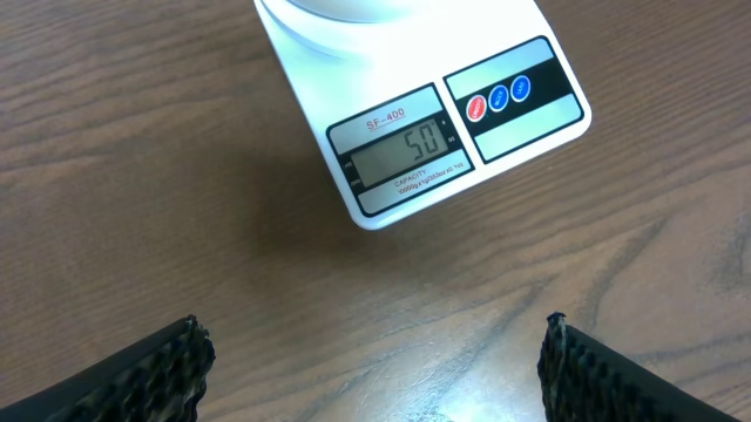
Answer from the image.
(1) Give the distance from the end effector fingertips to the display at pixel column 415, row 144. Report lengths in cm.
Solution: 13.8 cm
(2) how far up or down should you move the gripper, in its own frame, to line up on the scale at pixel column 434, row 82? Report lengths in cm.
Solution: 4.3 cm up
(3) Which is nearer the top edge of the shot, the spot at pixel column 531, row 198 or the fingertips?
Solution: the spot at pixel column 531, row 198
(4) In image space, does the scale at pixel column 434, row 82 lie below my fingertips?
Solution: no
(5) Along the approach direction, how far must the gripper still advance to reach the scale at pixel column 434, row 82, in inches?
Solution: 6.1 in
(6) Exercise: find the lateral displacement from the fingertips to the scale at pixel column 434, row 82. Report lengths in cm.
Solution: 3.2 cm to the right
